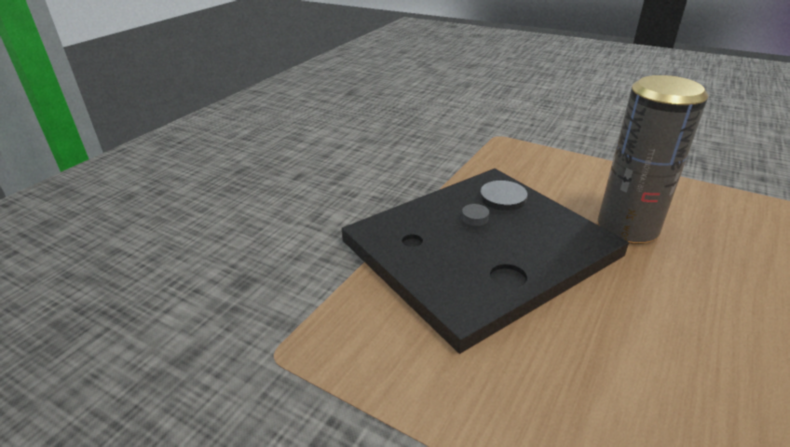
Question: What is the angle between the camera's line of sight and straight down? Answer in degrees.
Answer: 55°

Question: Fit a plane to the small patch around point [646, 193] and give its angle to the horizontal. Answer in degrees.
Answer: 90°

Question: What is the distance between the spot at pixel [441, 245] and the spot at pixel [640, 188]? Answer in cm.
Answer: 17 cm

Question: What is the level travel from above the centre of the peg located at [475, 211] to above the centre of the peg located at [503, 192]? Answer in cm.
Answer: 5 cm

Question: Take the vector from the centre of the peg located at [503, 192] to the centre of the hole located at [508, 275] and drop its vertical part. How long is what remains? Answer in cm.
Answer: 11 cm

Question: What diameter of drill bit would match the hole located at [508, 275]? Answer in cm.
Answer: 3 cm

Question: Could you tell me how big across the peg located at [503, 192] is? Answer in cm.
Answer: 4 cm

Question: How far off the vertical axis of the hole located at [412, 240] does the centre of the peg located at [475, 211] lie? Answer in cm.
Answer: 7 cm

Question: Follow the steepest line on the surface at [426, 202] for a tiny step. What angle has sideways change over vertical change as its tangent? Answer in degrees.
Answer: 90°

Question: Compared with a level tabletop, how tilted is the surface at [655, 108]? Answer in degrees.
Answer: 90°

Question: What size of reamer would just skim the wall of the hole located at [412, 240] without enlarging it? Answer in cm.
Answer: 2 cm

